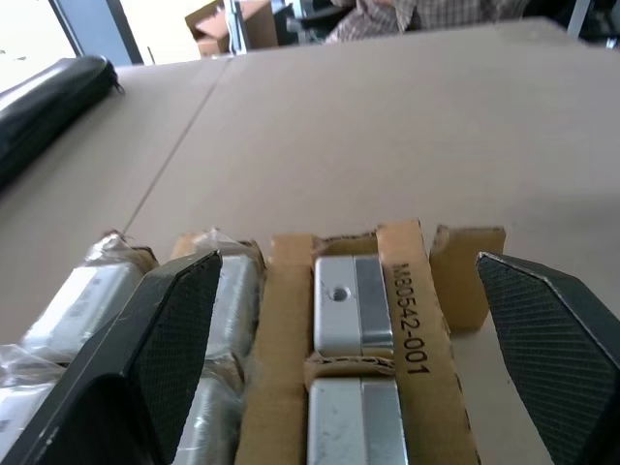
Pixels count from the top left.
Operator: Of the two, the spot at pixel 179,197 and the spot at pixel 409,370, which one is farther back?
Robot: Farther: the spot at pixel 179,197
Operator: The spot at pixel 181,287 is it farther from camera than the spot at pixel 449,164? Write 1 for yes and 0 for no.
Robot: 0
Operator: What's the distance from my viewpoint to the spot at pixel 387,351 (cm)?
Robot: It's about 10.4 centimetres away.
